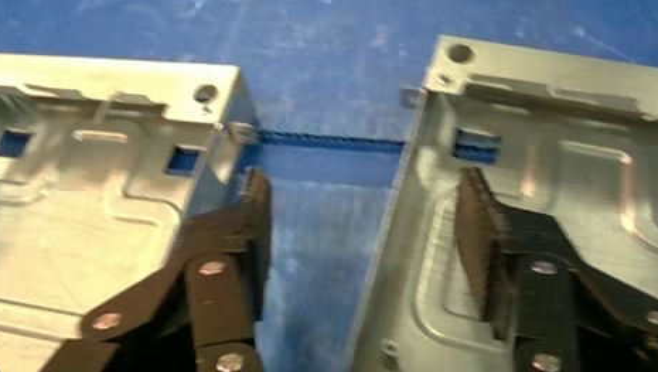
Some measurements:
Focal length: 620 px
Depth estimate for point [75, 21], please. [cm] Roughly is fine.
I'd estimate 27 centimetres.
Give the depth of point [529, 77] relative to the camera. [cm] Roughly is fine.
19 centimetres or so.
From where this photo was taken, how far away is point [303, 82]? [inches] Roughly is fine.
The camera is 9 inches from point [303, 82].
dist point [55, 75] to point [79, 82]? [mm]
Around 11 millimetres, point to point.
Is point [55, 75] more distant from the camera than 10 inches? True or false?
False
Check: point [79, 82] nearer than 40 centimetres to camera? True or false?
True
